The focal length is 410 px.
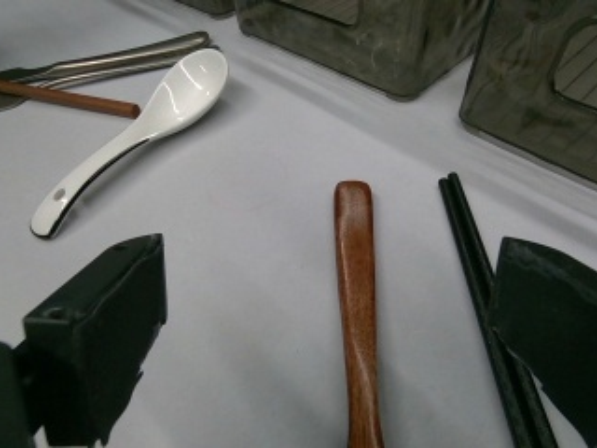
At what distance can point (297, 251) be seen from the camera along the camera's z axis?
0.531 feet

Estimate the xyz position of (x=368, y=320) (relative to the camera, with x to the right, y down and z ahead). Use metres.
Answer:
(0.023, 0.032, 0.134)

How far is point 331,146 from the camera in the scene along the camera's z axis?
200 millimetres

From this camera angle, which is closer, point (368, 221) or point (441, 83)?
point (368, 221)

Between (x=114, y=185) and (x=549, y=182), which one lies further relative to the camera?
(x=114, y=185)

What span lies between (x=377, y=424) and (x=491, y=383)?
0.129 ft

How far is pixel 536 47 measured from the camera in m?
0.156

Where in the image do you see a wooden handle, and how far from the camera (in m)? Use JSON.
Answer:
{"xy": [357, 280], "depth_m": 0.144}

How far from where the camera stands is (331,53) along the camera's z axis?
23.4cm

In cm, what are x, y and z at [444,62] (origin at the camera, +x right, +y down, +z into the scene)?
(7.9, -8.8, 22.2)

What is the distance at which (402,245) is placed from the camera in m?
0.159

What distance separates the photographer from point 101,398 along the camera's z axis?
0.062 m

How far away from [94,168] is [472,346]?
176 millimetres

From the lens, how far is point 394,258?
15.6 cm

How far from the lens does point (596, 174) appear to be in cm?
16.8

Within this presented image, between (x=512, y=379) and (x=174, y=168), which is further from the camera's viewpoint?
(x=174, y=168)

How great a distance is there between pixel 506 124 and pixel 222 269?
0.459 feet

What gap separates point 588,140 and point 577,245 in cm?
4.3
